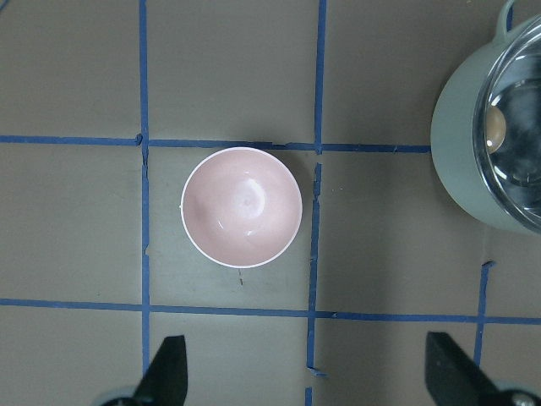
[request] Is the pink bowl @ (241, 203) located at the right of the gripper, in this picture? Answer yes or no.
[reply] No
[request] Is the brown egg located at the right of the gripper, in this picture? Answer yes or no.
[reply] Yes
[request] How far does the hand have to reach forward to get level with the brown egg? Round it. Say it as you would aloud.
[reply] Thirty-two centimetres
